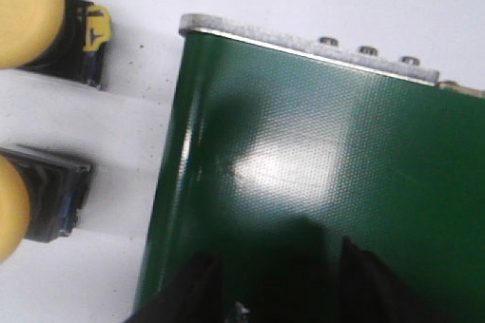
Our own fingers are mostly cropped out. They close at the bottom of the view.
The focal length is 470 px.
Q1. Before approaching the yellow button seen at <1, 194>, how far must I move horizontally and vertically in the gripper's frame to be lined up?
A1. Left 76 millimeters and up 22 millimeters

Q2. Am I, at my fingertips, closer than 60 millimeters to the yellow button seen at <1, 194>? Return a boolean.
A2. False

